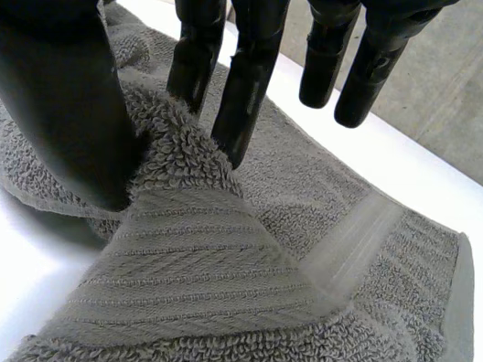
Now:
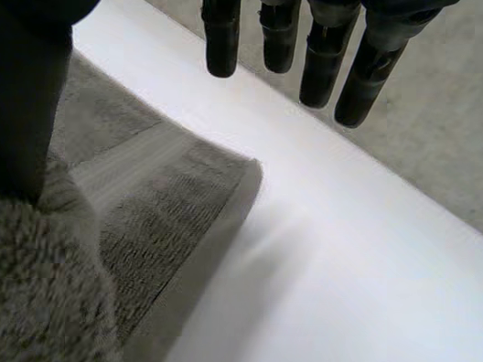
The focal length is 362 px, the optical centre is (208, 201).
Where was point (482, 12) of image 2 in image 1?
out of view
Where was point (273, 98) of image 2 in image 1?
[438, 165]
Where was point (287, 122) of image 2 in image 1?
[458, 191]
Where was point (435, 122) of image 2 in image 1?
out of view
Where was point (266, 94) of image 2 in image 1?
[431, 161]
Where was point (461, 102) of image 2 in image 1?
out of view
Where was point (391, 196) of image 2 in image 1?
out of view
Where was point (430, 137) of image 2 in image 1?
out of view
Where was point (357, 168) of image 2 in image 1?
out of view
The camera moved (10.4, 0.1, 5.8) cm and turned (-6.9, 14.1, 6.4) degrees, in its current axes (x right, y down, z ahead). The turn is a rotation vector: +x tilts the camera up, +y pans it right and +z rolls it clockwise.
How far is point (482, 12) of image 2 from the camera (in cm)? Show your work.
In image 1: out of view, so can't triangulate
Estimated depth ≈ 44.2 cm
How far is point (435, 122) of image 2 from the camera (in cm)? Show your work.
In image 1: out of view, so can't triangulate
Estimated depth ≈ 50.0 cm
